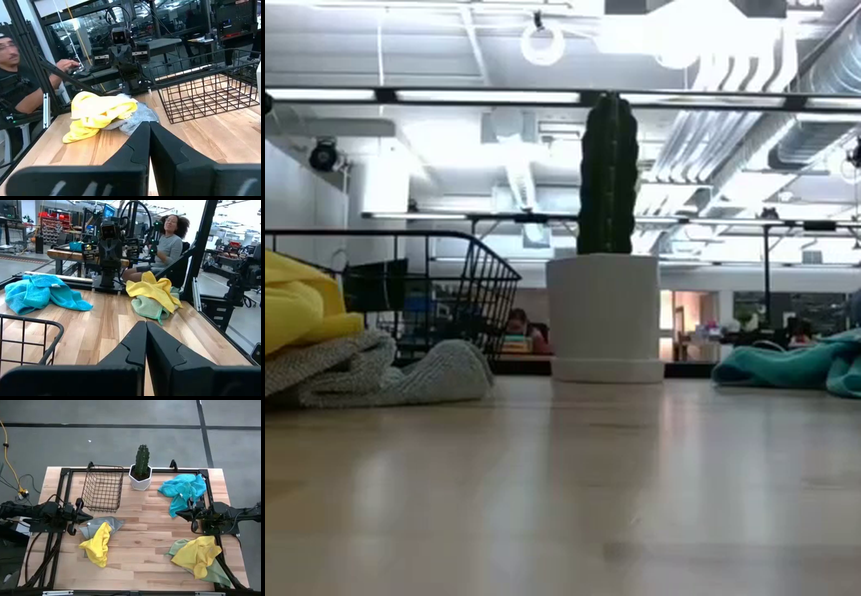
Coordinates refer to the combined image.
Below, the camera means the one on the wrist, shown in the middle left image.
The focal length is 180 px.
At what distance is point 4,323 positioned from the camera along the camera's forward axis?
43.9cm

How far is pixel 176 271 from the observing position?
80.2cm

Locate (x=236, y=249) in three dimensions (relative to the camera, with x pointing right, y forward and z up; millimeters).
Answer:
(2461, 4104, 1135)

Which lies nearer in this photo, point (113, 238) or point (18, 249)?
point (113, 238)

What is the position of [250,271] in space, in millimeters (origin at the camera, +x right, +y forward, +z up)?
(506, 738, 112)

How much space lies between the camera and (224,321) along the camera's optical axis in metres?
0.86

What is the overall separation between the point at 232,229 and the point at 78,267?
3692mm

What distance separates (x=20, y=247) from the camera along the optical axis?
503.3 centimetres

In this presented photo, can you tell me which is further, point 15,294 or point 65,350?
point 15,294

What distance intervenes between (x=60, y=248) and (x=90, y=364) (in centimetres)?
175.0

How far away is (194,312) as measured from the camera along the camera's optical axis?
2.268 feet

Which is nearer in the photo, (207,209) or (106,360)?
(106,360)

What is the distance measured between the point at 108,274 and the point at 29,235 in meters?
5.22

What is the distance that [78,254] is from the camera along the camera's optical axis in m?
1.73

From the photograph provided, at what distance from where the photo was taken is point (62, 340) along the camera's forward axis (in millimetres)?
409

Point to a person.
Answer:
(166, 245)

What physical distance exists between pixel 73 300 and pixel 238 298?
2.444 feet

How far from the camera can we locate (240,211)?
389.0 cm
